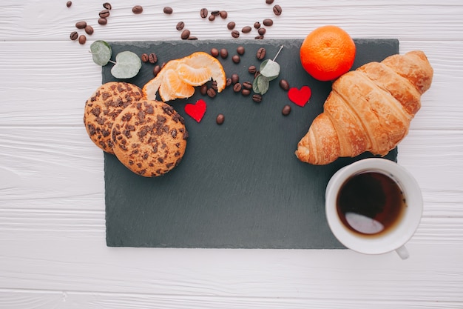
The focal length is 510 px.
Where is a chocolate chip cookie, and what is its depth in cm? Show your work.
Location: (149, 138)
Opposite edges: (127, 107), (171, 168)
Size in the image = √((171 − 127)² + (168 − 107)²) = 75 px
Actual size ≈ 7.5 cm
Distance = focal length × actual size / size in the image = 510 × 7.5 / 75 = 51.0 cm
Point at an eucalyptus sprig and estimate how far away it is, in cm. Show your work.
Location: (121, 61)
Opposite edges: (90, 47), (138, 71)
Size in the image = √((138 − 90)² + (71 − 47)²) = 54 px
Actual size ≈ 5.7 cm
Distance = focal length × actual size / size in the image = 510 × 5.7 / 54 = 53.8 cm
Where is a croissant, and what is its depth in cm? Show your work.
Location: (368, 110)
Opposite edges: (300, 160), (427, 61)
Size in the image = √((427 − 300)² + (160 − 61)²) = 161 px
Actual size ≈ 15.2 cm
Distance = focal length × actual size / size in the image = 510 × 15.2 / 161 = 48.1 cm
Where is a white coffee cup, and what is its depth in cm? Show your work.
Location: (401, 222)
Opposite edges: (342, 167), (408, 256)
Size in the image = √((408 − 342)² + (256 − 167)²) = 111 px
Actual size ≈ 10.4 cm
Distance = focal length × actual size / size in the image = 510 × 10.4 / 111 = 47.8 cm
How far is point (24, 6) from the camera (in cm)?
57.3
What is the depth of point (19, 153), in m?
0.582
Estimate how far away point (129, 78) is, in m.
0.551
